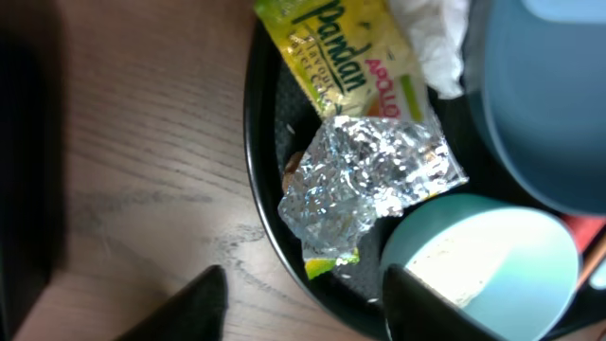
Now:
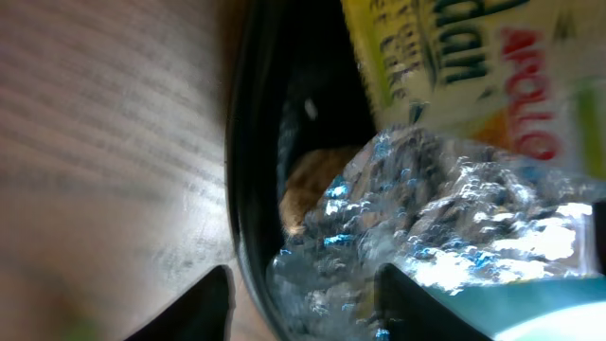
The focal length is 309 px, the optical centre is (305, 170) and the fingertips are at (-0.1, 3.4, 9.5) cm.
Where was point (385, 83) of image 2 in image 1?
[319, 98]
